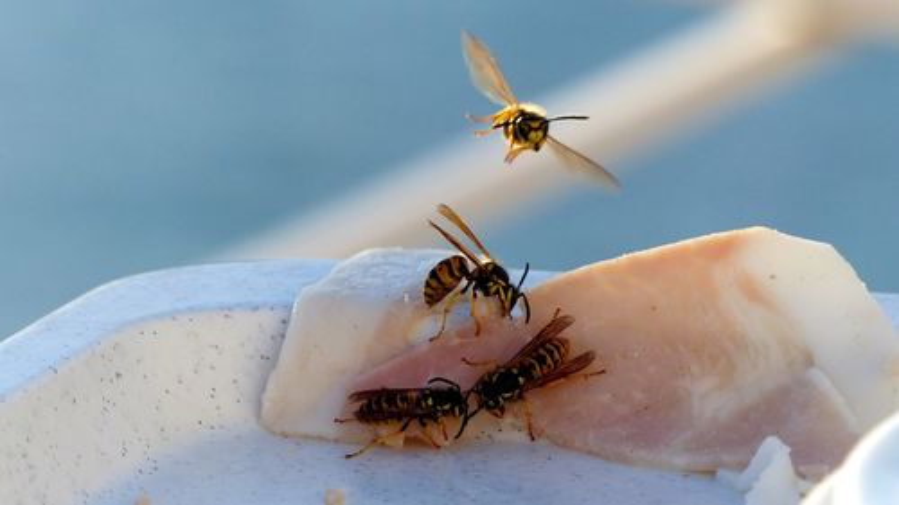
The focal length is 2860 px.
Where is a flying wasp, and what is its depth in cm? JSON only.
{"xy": [522, 114], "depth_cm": 33.7}
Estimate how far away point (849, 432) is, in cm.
30.2
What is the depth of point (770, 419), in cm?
30.6
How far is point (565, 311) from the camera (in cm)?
31.3
